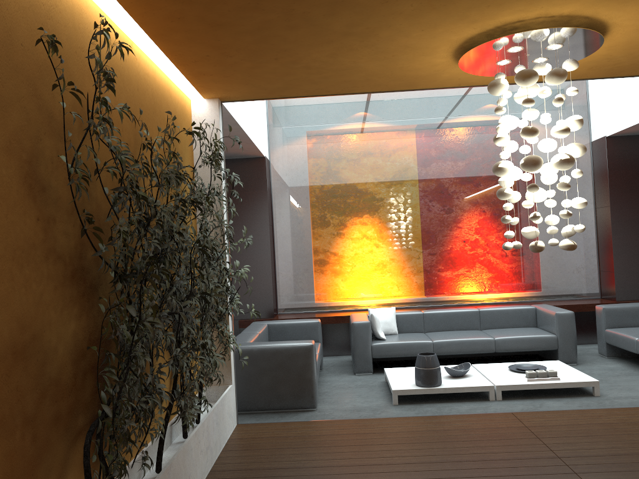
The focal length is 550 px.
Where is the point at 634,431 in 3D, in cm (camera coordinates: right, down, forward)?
(248, 151, 435)

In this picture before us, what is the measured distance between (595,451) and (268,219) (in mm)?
5349

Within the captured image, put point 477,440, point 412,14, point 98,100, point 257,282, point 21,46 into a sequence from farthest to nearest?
1. point 257,282
2. point 477,440
3. point 412,14
4. point 98,100
5. point 21,46

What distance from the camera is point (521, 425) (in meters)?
4.65

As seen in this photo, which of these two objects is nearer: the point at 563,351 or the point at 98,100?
the point at 98,100

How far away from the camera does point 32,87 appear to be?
2.37m

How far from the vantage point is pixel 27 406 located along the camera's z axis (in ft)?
7.24

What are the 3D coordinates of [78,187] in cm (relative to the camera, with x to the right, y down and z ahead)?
(-104, -23, 240)

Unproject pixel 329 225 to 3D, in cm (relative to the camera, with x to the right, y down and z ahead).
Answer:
(15, -22, 864)

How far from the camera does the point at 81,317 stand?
270cm

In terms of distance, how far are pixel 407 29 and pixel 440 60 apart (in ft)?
2.47

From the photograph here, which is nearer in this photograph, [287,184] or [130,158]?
[130,158]

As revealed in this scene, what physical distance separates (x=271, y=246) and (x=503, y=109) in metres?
4.90

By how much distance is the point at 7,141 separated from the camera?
216 cm

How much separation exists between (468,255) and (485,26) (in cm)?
529

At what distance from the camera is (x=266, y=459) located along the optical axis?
4.18 m

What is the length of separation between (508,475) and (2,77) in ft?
11.9

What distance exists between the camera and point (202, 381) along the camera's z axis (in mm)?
2808

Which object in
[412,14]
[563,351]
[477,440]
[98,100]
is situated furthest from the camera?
[563,351]

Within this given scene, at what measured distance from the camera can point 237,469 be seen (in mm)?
4017

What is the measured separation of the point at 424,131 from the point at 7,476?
24.9 ft

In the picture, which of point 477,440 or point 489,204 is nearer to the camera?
point 477,440

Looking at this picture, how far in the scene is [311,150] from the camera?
8.68m
